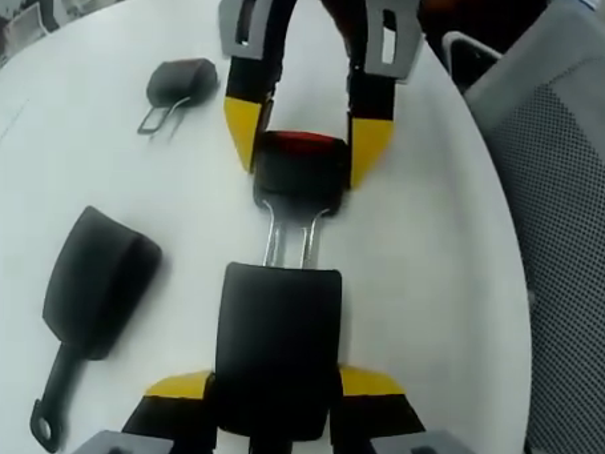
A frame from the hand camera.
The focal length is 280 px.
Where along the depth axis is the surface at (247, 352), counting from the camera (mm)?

~94mm

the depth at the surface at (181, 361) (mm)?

~116mm

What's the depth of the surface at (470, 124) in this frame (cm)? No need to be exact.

~22cm

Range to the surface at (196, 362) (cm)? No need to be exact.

~12cm

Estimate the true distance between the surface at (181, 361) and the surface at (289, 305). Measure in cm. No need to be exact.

~7cm

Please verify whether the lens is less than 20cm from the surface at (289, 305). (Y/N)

Y

